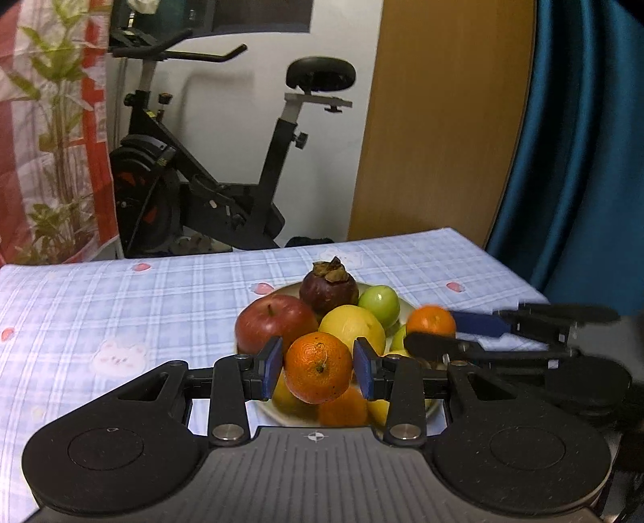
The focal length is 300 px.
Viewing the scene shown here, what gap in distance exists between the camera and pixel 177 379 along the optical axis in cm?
8.2

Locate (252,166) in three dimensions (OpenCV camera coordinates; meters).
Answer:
(-0.265, -0.444, 1.200)

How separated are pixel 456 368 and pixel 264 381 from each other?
0.068 meters

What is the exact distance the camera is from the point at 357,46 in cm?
89.6

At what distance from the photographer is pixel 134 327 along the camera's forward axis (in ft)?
0.910

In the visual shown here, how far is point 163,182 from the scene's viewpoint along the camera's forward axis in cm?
96.1

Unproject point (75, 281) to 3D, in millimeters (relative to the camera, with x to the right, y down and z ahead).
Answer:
(-335, 13, 321)

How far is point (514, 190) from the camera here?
1.671ft

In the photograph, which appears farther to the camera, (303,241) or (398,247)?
(303,241)

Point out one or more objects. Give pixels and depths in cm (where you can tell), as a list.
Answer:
- yellow lemon (352, 325): 23.7 cm
- blue curtain (583, 161)
- exercise bike (209, 182)
- wooden panel (442, 120): 48.1 cm
- pale plate (405, 310)
- red apple (273, 322): 23.2 cm

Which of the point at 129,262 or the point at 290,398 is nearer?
the point at 290,398

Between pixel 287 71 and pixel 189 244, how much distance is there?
869 mm

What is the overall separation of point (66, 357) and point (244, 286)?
23.2 cm

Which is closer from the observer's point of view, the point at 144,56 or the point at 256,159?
the point at 144,56

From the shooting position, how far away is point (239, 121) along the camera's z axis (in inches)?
43.32

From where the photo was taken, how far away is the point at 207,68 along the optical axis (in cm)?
98.1

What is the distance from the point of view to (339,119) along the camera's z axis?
3.489ft

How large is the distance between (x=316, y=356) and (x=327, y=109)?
0.834 metres
